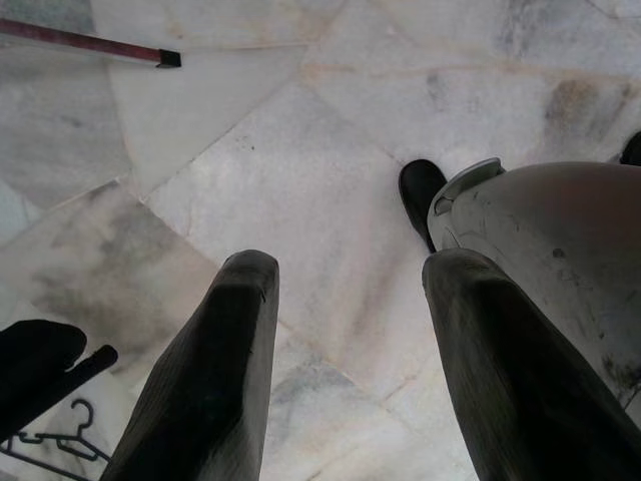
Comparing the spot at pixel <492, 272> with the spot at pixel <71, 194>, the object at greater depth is the spot at pixel <71, 194>.
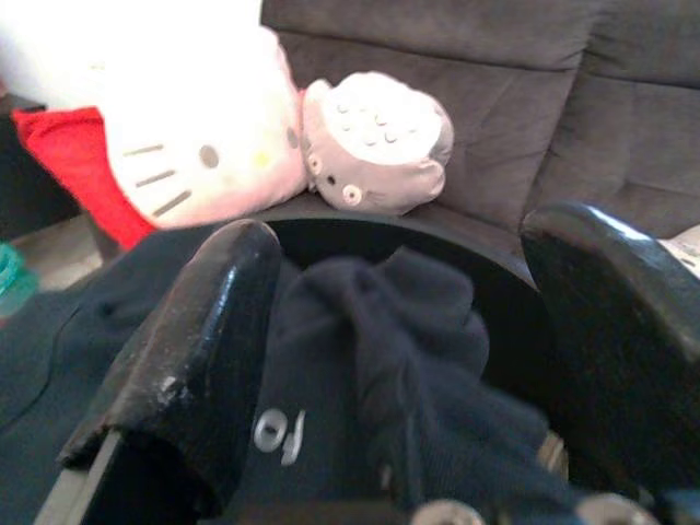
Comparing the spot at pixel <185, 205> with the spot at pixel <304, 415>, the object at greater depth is the spot at pixel <185, 205>.
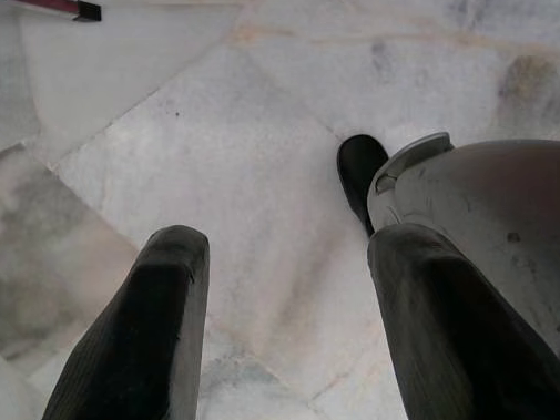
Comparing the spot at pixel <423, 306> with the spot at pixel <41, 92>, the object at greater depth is the spot at pixel <41, 92>.
